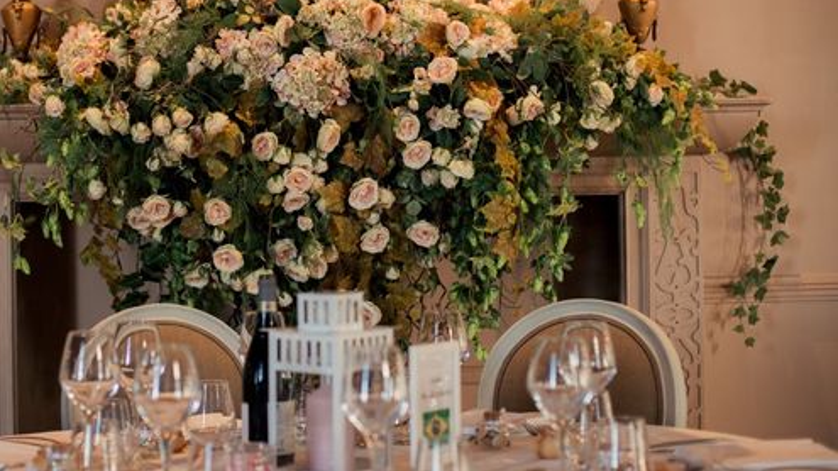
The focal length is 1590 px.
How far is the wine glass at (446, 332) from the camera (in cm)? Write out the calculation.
Endpoints: (425, 311), (469, 360)
Physical size ≈ 11.0 cm
Apparent size = sqrt((469 - 425)^2 + (360 - 311)^2) = 66 px
Distance = focal length * physical size / apparent size = 1590 * 11.0 / 66 = 265.0 cm
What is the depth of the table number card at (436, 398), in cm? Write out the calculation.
Endpoints: (421, 343), (421, 468)
Physical size ≈ 17.1 cm
Apparent size = 468 - 343 = 125 px
Distance = focal length * physical size / apparent size = 1590 * 17.1 / 125 = 217.5 cm
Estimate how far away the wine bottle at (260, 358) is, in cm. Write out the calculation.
Endpoints: (276, 282), (276, 464)
Physical size ≈ 26.9 cm
Apparent size = 464 - 282 = 182 px
Distance = focal length * physical size / apparent size = 1590 * 26.9 / 182 = 235.0 cm
